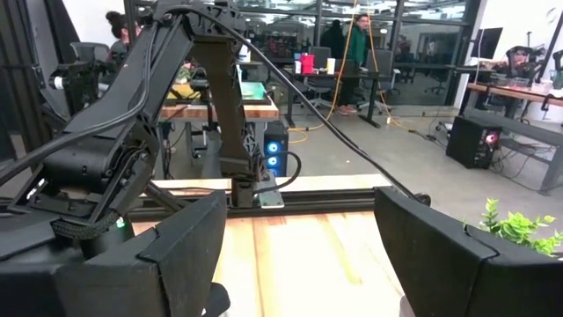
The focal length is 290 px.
Which is at a greater distance from the camera, pixel (248, 300) or pixel (494, 71)?
A: pixel (248, 300) B: pixel (494, 71)
-> B
Looking at this photo, would you say pixel (197, 281) is nearer to the camera than pixel (387, 143)?
A: No B: Yes
-> B
Please estimate how far pixel (248, 300) lies from pixel (197, 281).
A: 1.2 feet B: 2.3 feet
-> A
camera to pixel (220, 232) distance pls
A: 2.2 feet B: 0.6 feet C: 1.2 feet D: 0.3 feet
-> D
Are the camera and pixel (284, 144) separated by more than 16 feet?
A: No B: Yes
-> A
Please determine how far apart pixel (494, 71) and pixel (387, 143) are.
A: 1.0 feet B: 9.9 feet C: 2.2 feet D: 4.7 feet
-> D
How far off is pixel (405, 67) from whoever took this picture?
A: 15.1 feet B: 28.7 feet C: 54.5 feet
-> A
